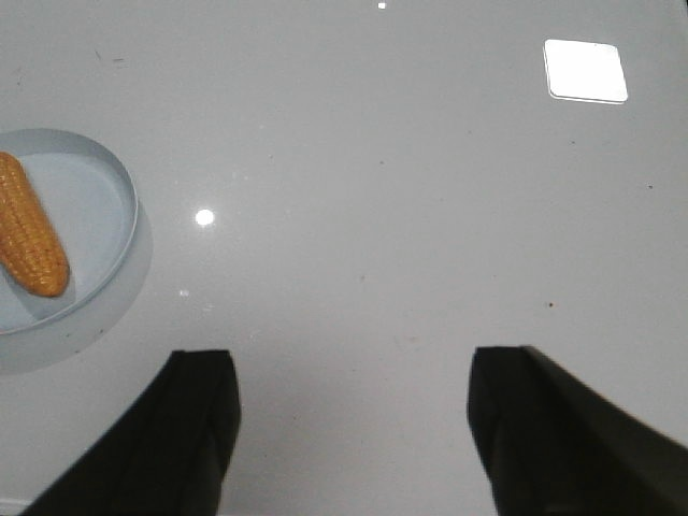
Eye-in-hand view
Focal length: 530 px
Between the spot at pixel (319, 243) and the spot at pixel (370, 459), the lens is nearest to the spot at pixel (370, 459).
Between the spot at pixel (438, 300) and the spot at pixel (678, 467), the lens is nearest to the spot at pixel (678, 467).
Between the spot at pixel (310, 479) and the spot at pixel (644, 75), the lens is nearest to the spot at pixel (310, 479).
Between the spot at pixel (319, 243) and the spot at pixel (678, 467), the distance is 0.370 metres.
The estimated depth of the spot at pixel (33, 485) from the camera is 0.340 metres.
Measured point to point, the spot at pixel (438, 300) and the spot at pixel (370, 459) are 0.130 metres apart.
Taking depth into account, the spot at pixel (33, 485) and the spot at pixel (310, 479) are 0.176 metres apart.
